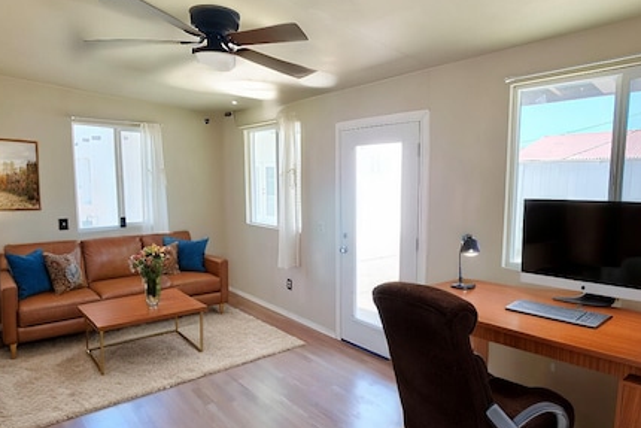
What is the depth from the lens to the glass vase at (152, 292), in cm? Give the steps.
Opposite edges: (151, 276), (152, 308)
True span parallel to the image plane ≈ 27.5 cm
Apparent span = sqrt((152 - 151)^2 + (308 - 276)^2) = 32 px
Focal length ≈ 410 px
Distance = focal length * true span / apparent span = 410 * 27.5 / 32 = 352.3 cm
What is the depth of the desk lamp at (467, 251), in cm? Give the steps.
Opposite edges: (471, 234), (460, 291)
True span parallel to the image plane ≈ 36.1 cm
Apparent span = sqrt((471 - 460)^2 + (291 - 234)^2) = 58 px
Distance = focal length * true span / apparent span = 410 * 36.1 / 58 = 255.2 cm
